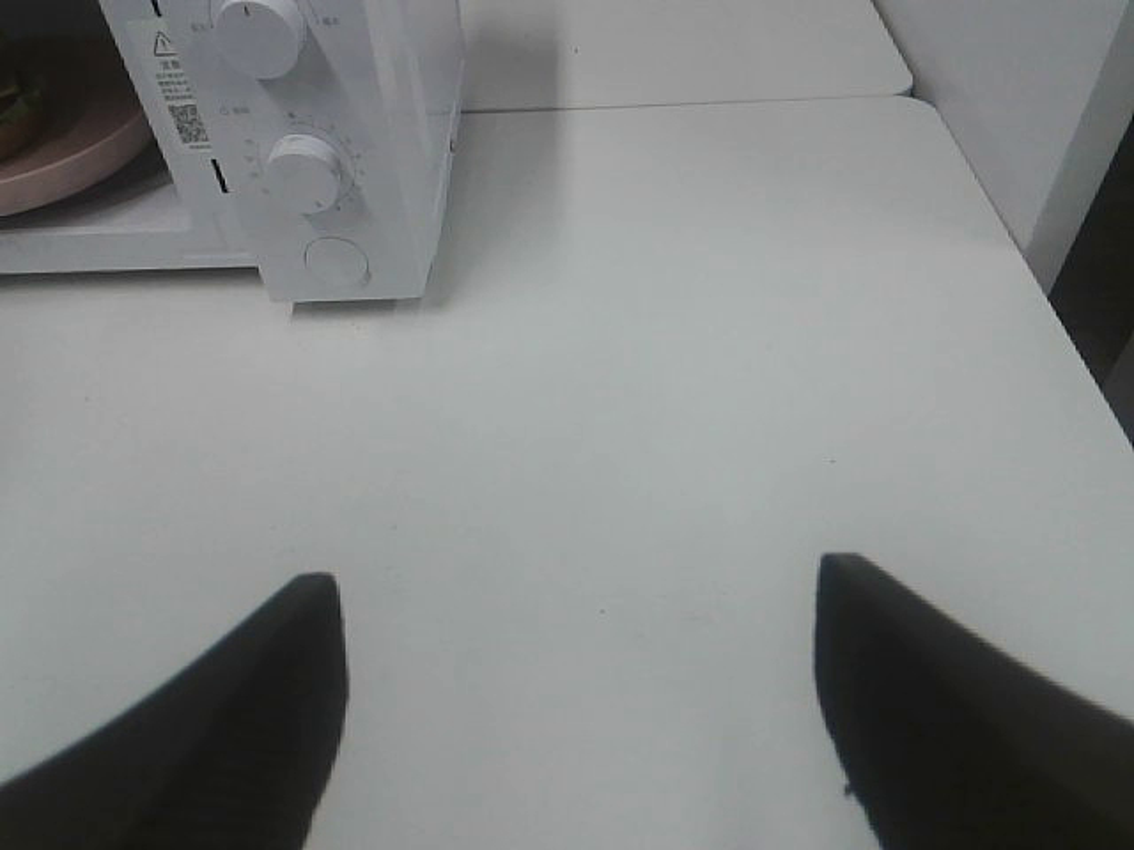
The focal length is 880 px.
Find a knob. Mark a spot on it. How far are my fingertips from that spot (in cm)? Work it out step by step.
Where the fingertips would meet: at (568, 623), depth: about 12.0 cm
Knob: at (261, 34), depth: about 38.2 cm
Ahead = object depth - fingertip depth = 38.2 - 12.0 = 26.2 cm
Right of the fingertips: about -13.1 cm
Down from the fingertips: about -18.5 cm
Total distance = sqrt(ahead^2 + right^2 + down^2) = sqrt(26.2^2 + (-13.1)^2 + (-18.5)^2) = 34.6 cm
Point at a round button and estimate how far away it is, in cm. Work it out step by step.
Position in the image: (337, 261)
Edge pixels: (307, 262), (367, 262)
Span in pixels = 367 - 307 = 60 px
Actual span: about 3.3 cm
Distance = focal length * actual span / span in pixels = 880 * 3.3 / 60 = 48.4 cm
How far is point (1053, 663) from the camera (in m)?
0.36
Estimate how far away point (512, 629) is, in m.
0.37
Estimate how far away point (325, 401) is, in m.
0.47
